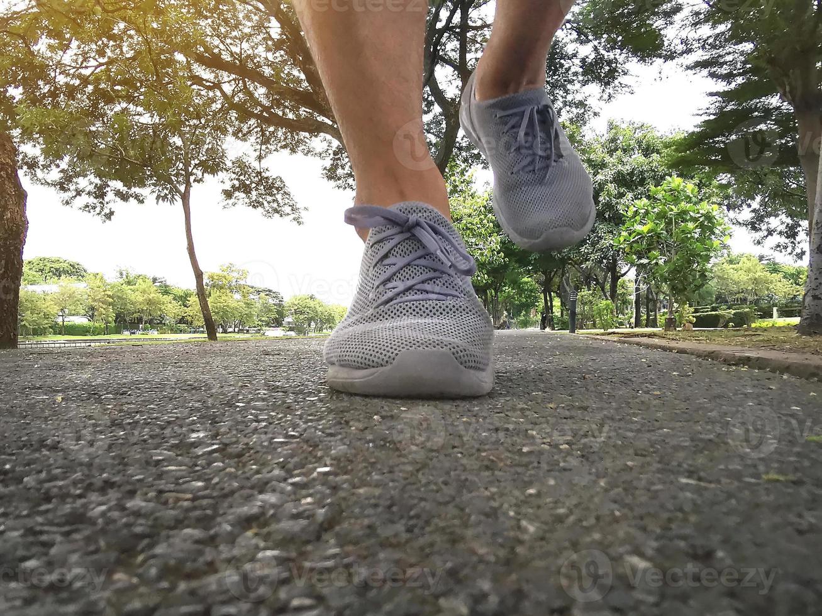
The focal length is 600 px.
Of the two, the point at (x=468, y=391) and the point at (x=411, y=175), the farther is the point at (x=411, y=175).
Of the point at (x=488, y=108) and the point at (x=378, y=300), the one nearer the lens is the point at (x=378, y=300).
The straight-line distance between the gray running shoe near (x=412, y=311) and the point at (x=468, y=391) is 6.5 cm.
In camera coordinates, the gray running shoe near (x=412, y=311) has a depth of 38.5 cm.
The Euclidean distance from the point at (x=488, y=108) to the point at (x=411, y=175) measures 16.2 cm.
